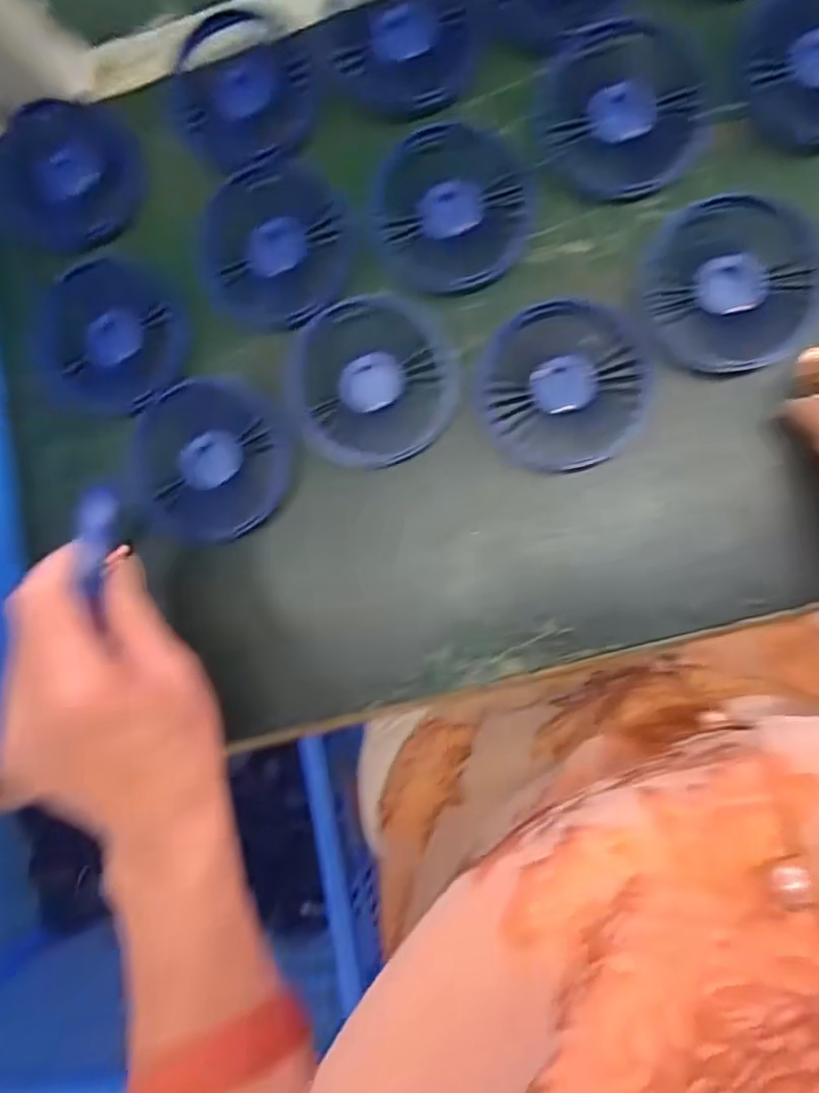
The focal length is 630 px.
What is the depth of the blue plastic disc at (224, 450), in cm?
34.9
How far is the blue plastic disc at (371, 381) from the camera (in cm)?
34.3
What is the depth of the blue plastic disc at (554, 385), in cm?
32.9
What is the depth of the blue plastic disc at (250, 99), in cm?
35.9
